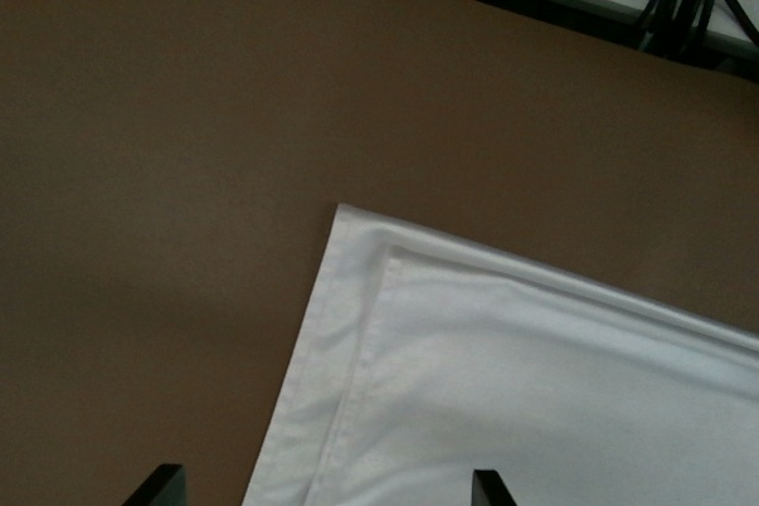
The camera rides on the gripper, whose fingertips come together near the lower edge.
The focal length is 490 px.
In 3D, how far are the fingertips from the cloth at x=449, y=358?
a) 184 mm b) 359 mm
a)
